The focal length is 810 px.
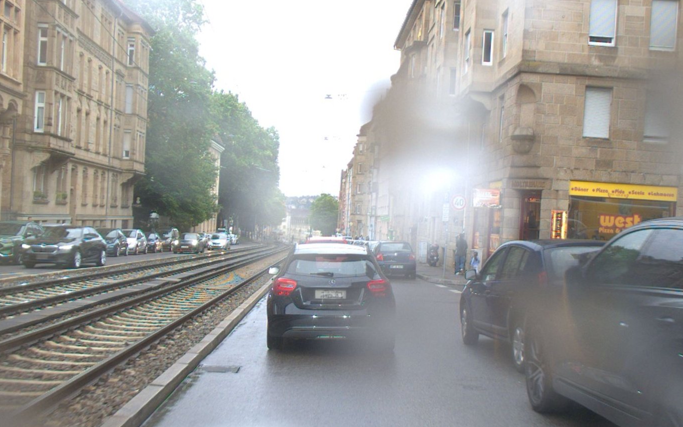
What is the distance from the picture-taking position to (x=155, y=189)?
70.7 meters

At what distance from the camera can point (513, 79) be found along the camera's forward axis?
30095 millimetres

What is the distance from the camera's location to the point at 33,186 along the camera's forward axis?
1779 inches

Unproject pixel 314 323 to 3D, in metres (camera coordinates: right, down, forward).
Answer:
(-0.35, 1.34, 10.35)

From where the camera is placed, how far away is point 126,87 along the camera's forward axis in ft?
214

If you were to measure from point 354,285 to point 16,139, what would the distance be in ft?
125

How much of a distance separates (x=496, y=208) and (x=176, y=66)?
149 ft

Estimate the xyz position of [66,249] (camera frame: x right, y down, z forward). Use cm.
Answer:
(-988, 124, 2898)

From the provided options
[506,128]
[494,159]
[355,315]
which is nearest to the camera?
[355,315]

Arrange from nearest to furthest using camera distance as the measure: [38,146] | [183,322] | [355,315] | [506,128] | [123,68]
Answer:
1. [355,315]
2. [183,322]
3. [506,128]
4. [38,146]
5. [123,68]

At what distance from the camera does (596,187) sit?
29.1 metres

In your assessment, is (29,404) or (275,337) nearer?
(29,404)

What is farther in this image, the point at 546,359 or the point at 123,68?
the point at 123,68

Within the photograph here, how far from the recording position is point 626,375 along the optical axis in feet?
17.6

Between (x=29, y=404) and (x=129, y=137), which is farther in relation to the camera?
(x=129, y=137)

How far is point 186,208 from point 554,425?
69422mm

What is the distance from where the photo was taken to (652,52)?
95.2ft

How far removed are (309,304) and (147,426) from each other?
4251 millimetres

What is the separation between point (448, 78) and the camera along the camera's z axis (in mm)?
42334

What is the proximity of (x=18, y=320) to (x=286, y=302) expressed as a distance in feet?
14.8

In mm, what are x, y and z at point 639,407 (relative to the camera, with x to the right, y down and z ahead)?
(1908, 1186, 5143)

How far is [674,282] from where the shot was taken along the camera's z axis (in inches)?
199

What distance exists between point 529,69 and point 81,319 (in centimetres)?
2040
